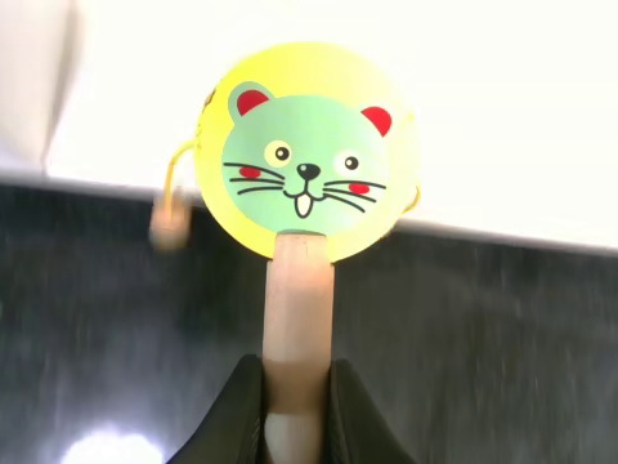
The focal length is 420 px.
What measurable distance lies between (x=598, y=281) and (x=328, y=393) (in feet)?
0.820

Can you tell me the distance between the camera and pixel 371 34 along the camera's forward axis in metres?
0.259

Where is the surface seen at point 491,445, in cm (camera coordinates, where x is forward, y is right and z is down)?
(23.1, 9.9, 11.6)

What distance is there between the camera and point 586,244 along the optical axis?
269 mm

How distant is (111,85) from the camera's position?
213mm

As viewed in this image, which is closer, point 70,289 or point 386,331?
point 70,289

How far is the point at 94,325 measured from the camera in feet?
0.630

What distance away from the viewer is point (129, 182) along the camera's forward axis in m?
0.207

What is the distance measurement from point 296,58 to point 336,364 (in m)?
0.069

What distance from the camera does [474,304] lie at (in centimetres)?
24.3

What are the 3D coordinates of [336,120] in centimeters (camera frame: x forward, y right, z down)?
(9.4, 0.6, -2.5)

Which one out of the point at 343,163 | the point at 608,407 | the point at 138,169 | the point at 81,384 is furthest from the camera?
the point at 608,407

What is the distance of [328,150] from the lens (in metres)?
0.094

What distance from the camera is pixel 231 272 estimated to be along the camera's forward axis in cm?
21.2

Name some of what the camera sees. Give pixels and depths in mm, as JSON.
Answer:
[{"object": "rattle drum", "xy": [308, 174], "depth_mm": 93}]

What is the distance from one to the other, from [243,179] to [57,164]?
6.03 inches

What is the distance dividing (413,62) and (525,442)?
9.07 inches

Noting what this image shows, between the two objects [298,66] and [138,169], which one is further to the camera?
[138,169]
